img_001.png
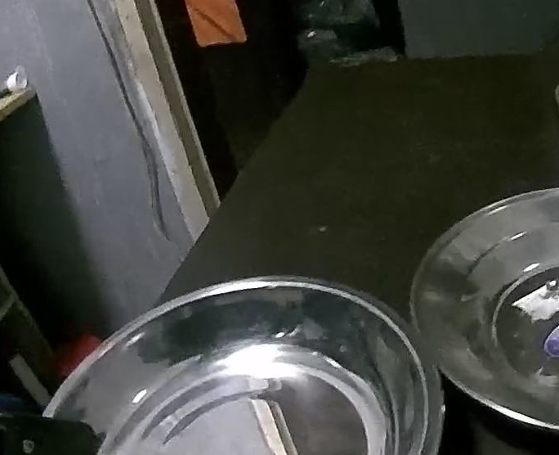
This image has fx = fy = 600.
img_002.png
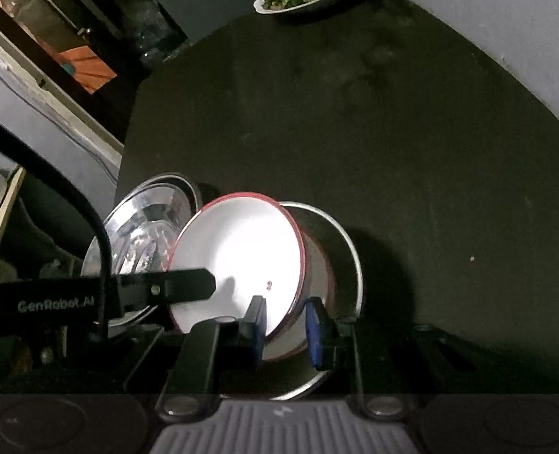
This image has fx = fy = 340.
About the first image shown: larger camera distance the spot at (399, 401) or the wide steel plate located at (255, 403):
The wide steel plate located at (255, 403).
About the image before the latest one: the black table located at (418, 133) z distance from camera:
0.45 m.
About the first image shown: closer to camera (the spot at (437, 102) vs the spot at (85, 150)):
The spot at (437, 102).
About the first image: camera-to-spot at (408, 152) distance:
0.43 m.
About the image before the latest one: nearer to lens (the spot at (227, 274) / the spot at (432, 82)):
The spot at (227, 274).
